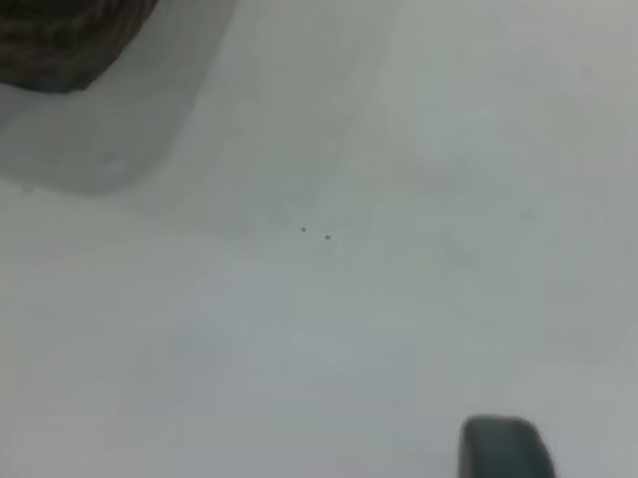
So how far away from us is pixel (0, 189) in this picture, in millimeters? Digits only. 444
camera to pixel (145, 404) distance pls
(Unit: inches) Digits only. 16.5
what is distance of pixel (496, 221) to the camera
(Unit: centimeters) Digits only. 45.4
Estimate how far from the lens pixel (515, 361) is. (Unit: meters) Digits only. 0.434
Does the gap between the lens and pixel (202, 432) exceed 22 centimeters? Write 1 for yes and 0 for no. 1
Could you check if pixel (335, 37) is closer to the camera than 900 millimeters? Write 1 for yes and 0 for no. 1
